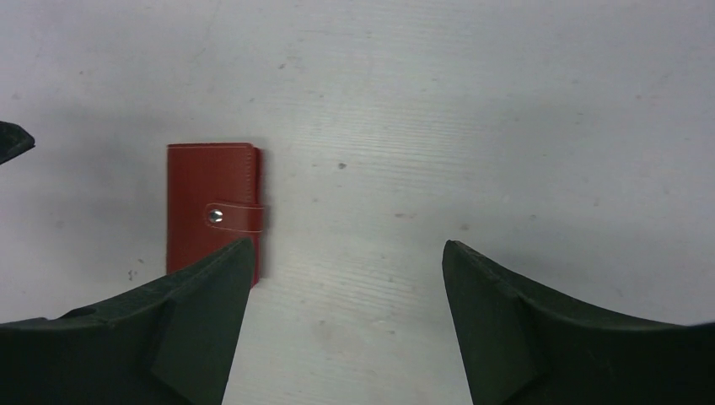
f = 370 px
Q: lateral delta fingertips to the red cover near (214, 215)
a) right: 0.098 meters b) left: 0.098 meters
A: b) left: 0.098 meters
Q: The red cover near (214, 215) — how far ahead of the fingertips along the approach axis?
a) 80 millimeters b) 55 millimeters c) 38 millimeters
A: a) 80 millimeters
